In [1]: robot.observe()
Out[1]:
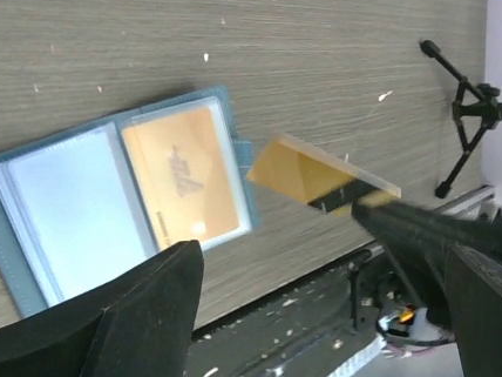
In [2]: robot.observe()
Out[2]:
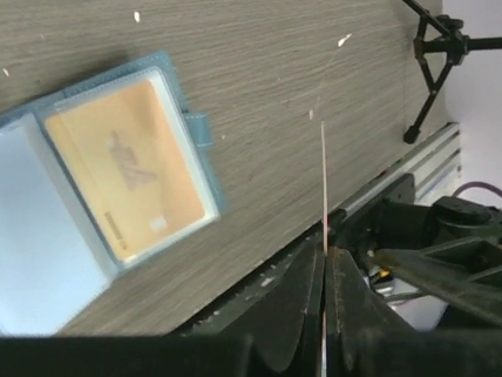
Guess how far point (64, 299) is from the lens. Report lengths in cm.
Looks like 26.3 centimeters.
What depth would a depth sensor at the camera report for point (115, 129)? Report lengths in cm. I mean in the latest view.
It's about 26.6 centimeters away.
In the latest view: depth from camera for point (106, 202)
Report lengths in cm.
27.4 centimeters.
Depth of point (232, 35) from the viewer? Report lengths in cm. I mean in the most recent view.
Somewhere near 35.5 centimeters.
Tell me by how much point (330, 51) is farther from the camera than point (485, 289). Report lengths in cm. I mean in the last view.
Around 26.0 centimeters deeper.
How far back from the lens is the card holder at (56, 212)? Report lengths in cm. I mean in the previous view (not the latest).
It's about 28.4 centimeters away.
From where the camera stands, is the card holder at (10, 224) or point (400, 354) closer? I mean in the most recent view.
Should be point (400, 354).
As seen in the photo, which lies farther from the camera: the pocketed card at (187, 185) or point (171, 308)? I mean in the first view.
That's the pocketed card at (187, 185).
